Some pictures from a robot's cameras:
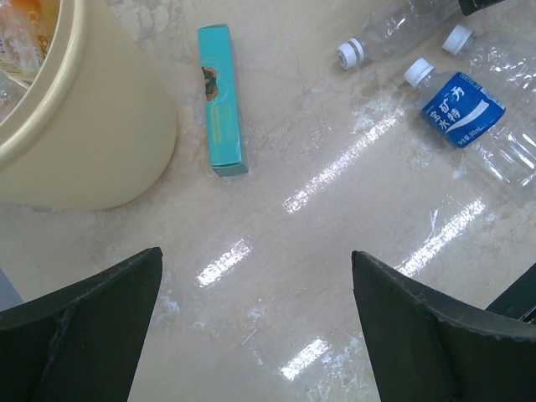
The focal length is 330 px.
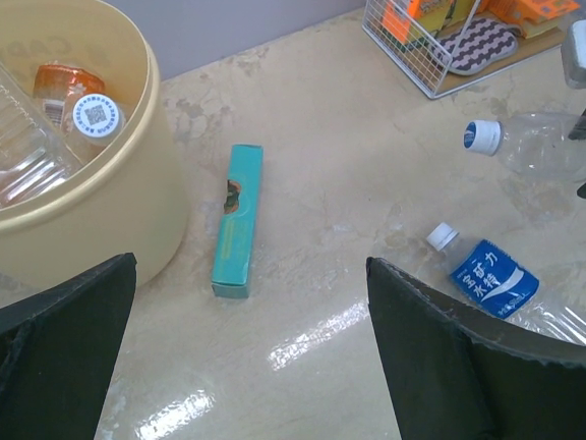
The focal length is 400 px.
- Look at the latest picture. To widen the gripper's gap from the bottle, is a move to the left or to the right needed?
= left
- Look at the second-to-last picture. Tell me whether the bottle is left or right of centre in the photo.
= right
